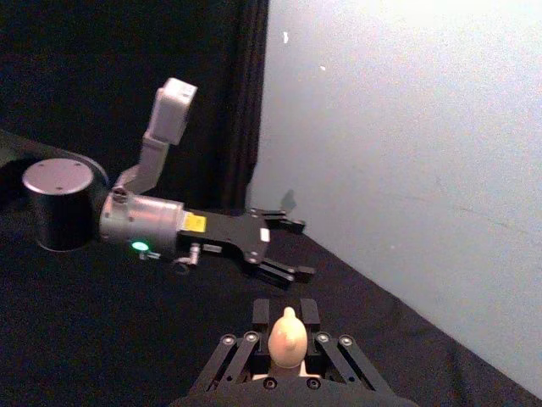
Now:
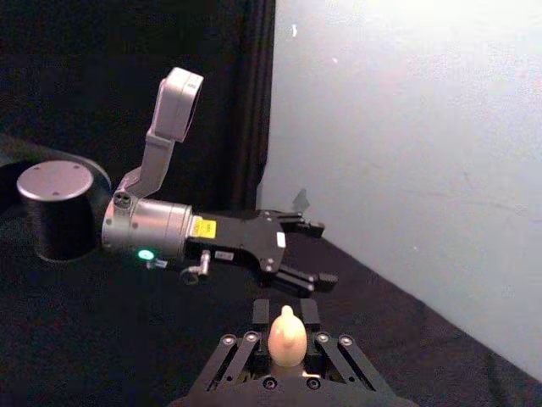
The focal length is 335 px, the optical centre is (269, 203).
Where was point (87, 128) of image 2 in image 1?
[82, 125]
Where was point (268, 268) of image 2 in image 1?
[252, 260]
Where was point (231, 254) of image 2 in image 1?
[219, 247]
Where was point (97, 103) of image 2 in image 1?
[93, 101]
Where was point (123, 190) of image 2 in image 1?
[120, 186]
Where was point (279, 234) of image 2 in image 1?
[263, 230]
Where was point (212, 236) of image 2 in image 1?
[202, 230]
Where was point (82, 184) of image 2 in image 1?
[83, 180]
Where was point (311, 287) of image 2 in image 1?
[290, 278]
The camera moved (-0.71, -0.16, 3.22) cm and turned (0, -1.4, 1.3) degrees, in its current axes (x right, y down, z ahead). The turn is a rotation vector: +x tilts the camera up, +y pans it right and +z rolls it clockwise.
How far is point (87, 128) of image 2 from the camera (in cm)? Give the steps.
In image 1: (82, 125)
Lens distortion: small
Without the rotation = (82, 125) rotated by (0, 1.4, -1.3) degrees = (91, 130)
Disparity in x = 91 - 87 = 4 px, too small to triangulate
Depth by eye ≈ 80.0 cm
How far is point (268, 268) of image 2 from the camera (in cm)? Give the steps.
In image 1: (252, 260)
Lens distortion: small
Without the rotation = (252, 260) rotated by (0, 1.4, -1.3) degrees = (261, 260)
Disparity in y = 260 - 268 = -8 px, too small to triangulate
Depth by eye ≈ 30.7 cm
